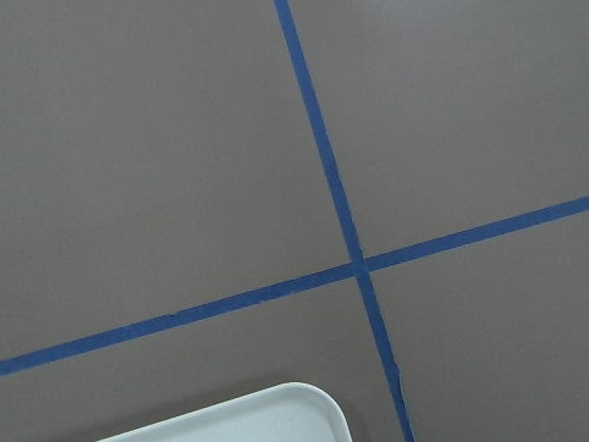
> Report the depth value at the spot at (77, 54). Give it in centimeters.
43.3 cm.
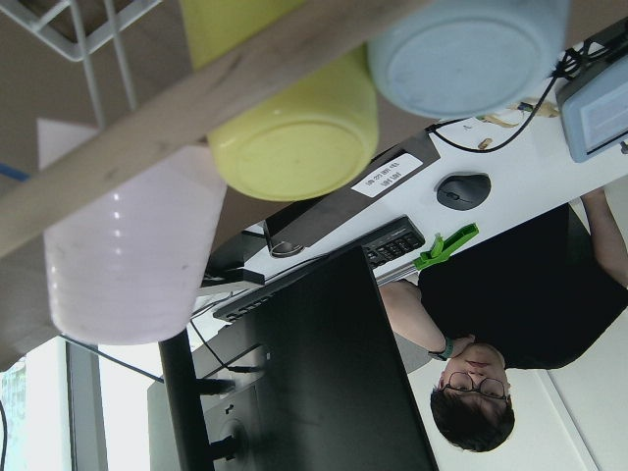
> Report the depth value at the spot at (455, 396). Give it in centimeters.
113.6 cm.
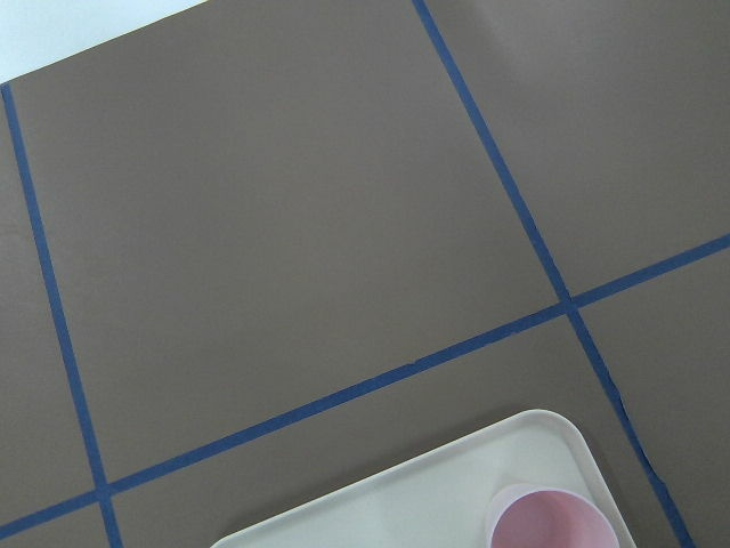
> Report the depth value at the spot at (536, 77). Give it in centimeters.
47.1 cm.
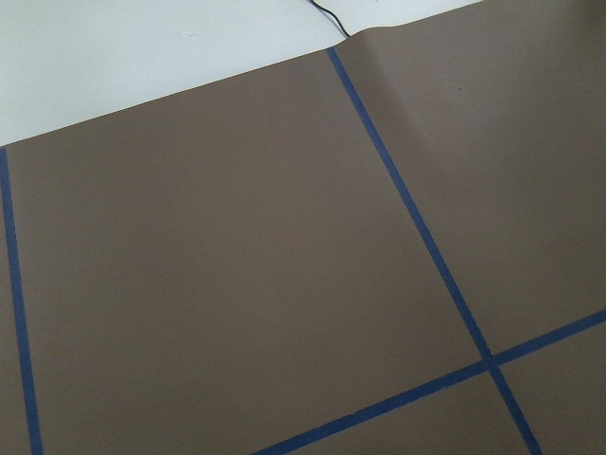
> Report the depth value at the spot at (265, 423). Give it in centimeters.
38.4 cm.
